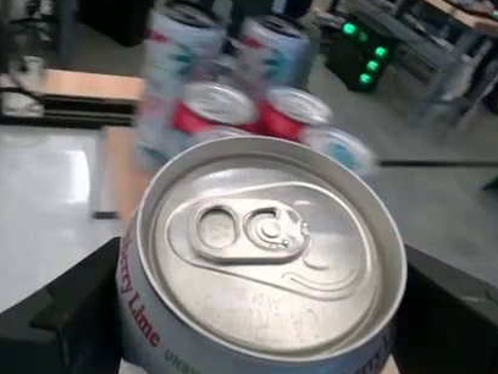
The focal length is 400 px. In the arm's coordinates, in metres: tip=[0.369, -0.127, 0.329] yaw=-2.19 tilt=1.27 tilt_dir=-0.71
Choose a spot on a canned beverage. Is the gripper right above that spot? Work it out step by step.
Canned beverage: at (263, 273)
Going straight down, the gripper lands at: (249, 261)
Gap right in the picture: about -0.006 m, after correcting for the viewing angle (in raw pixels, the point is right of the landing spot)
Gap up in the picture: about -0.021 m
Picture right, in the arm's axes = (cos(yaw), sin(yaw)) = (cos(-2.19), sin(-2.19)) = (-0.580, -0.814)
Picture up, in the arm's axes = (-sin(yaw), cos(yaw)) = (0.814, -0.580)
Move = gap right * picture right + gap up * picture up = -0.006 * (-0.580, -0.814) + (-0.021) * (0.814, -0.580) = (-0.014, 0.017) m
Target = tip + move = (0.369, -0.127) + (-0.014, 0.017) = (0.355, -0.110) m
Length of the move = sqrt((-0.014)^2 + 0.017^2) = 0.022 m
Lined up (within 0.02 m)? 0.022 >= 0.02, so no
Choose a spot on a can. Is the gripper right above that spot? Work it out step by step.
Can: at (294, 110)
Going straight down, the gripper lands at: (249, 261)
Gap right in the picture: about 0.070 m
Gap up in the picture: about 0.213 m
Picture right, in the arm's axes = (cos(yaw), sin(yaw)) = (cos(-2.19), sin(-2.19)) = (-0.580, -0.814)
Picture up, in the arm's axes = (-sin(yaw), cos(yaw)) = (0.814, -0.580)
Move = gap right * picture right + gap up * picture up = 0.070 * (-0.580, -0.814) + 0.213 * (0.814, -0.580) = (0.133, -0.181) m
Target = tip + move = (0.369, -0.127) + (0.133, -0.181) = (0.502, -0.308) m
Length of the move = sqrt(0.133^2 + (-0.181)^2) = 0.225 m
Lined up (within 0.02 m)? 0.225 >= 0.02, so no
